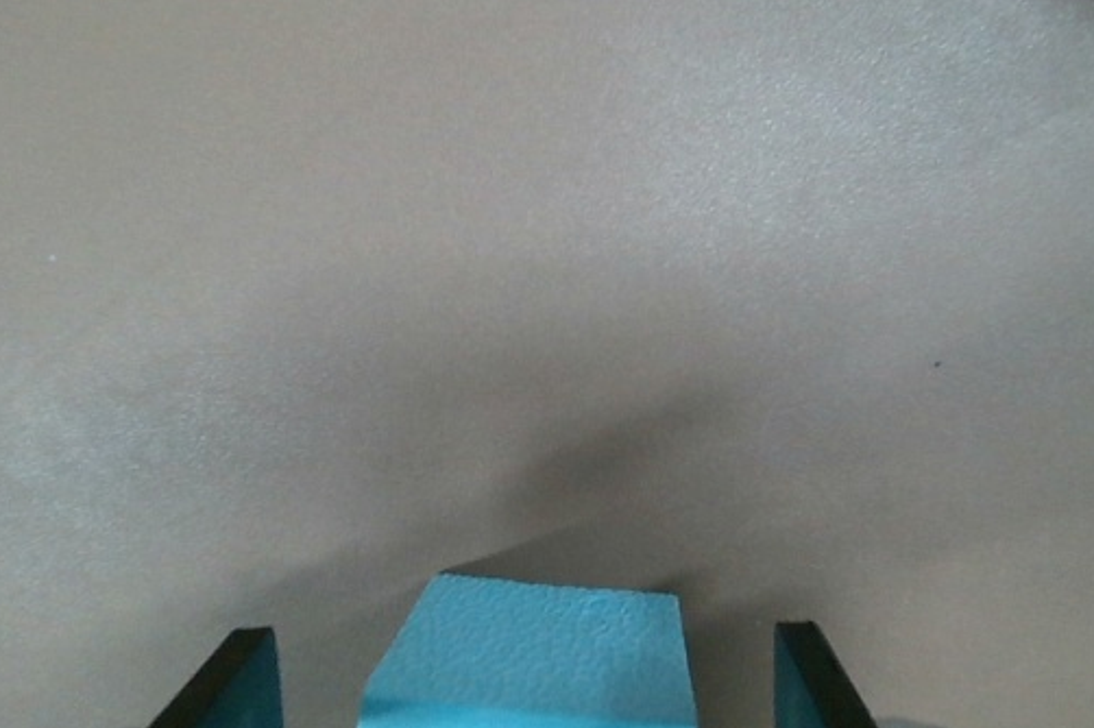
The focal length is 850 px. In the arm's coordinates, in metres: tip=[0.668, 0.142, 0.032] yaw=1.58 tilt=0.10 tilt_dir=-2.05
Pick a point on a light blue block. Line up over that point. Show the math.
Light blue block: pixel (528, 711)
Going straight down, the gripper lands at: (529, 635)
Error right in the image ≈ 0.003 m
Error up in the image ≈ 0.000 m
Image right, in the arm's axes = (cos(yaw), sin(yaw)) = (cos(1.58), sin(1.58)) = (-0.009, 1.000)
Image up, in the arm's axes = (-sin(yaw), cos(yaw)) = (-1.000, -0.009)
Move = error right × image right + error up × image up = 0.003 × (-0.009, 1.000) + 0.000 × (-1.000, -0.009) = (0.000, 0.003) m
Target = tip + move = (0.668, 0.142) + (0.000, 0.003) = (0.668, 0.145) m
Distance to move = √(0.000² + 0.003²) = 0.003 m
Lined up already (within 0.02 m)? 0.003 < 0.02, so yes
